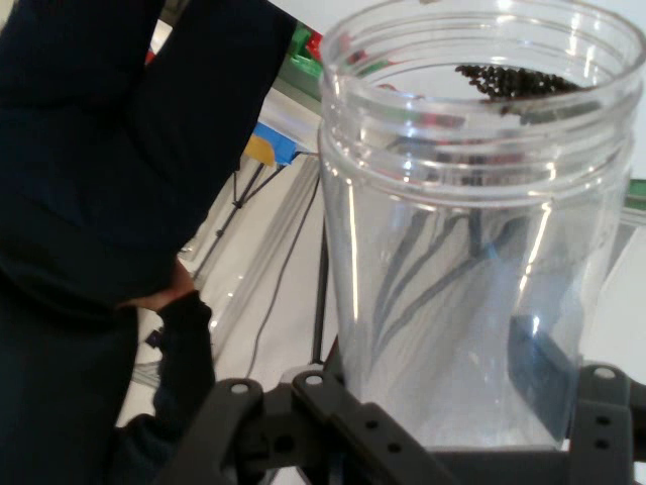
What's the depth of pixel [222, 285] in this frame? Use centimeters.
302.1
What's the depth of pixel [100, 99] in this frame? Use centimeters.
86.5
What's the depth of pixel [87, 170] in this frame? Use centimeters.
86.6
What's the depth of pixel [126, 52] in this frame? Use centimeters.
85.8
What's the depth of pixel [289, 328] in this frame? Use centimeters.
211.8
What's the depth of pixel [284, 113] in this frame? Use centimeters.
153.0
